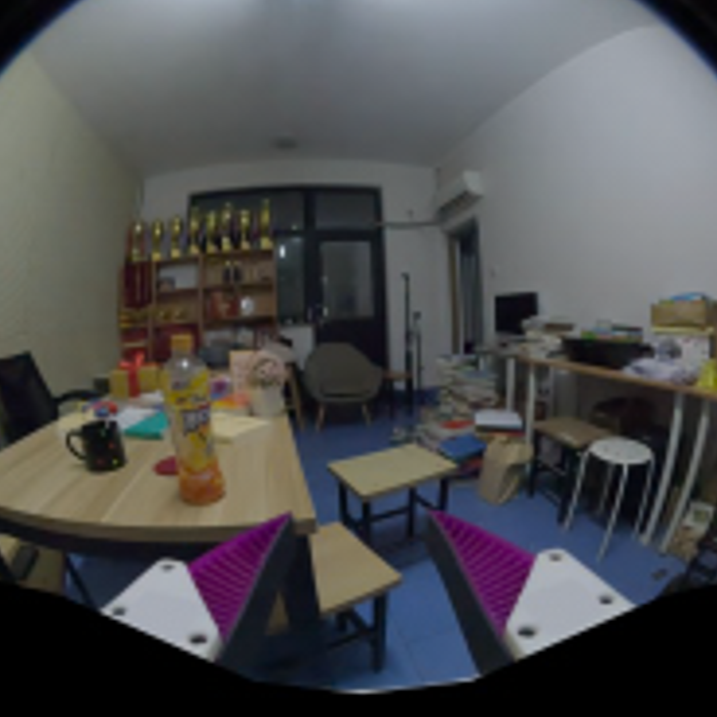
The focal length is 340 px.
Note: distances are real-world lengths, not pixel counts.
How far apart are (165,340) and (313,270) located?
187.3 centimetres

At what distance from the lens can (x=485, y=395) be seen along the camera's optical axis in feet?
8.13

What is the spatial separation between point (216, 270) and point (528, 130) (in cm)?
336.3

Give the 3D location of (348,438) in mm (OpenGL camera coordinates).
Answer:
(-88, -710, -2997)

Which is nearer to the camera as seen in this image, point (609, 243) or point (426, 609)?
point (426, 609)

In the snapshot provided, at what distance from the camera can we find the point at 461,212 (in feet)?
11.77

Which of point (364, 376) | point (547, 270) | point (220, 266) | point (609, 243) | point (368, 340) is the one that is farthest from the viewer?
point (368, 340)

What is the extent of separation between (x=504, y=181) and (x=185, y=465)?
10.803 ft

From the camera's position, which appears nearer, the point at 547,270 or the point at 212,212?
the point at 547,270

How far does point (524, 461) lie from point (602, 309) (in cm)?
111.9

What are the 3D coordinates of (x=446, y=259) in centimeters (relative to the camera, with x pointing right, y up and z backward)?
(114.2, 132.1, -426.4)

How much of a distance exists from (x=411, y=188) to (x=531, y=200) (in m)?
2.06

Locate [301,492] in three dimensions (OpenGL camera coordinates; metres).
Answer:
(-0.078, -0.183, -0.438)

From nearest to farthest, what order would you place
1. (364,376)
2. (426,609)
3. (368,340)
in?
(426,609) → (364,376) → (368,340)

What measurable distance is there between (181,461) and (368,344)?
379.9 cm

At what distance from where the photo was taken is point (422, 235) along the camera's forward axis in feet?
13.67

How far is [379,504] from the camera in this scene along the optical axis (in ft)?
6.06

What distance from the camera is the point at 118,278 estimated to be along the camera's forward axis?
298.0 cm

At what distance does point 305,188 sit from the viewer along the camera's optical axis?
147.77 inches

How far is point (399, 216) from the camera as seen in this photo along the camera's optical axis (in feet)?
13.27

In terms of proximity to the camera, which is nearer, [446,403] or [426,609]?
[426,609]

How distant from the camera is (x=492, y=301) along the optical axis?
3.21m

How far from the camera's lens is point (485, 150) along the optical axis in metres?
2.84
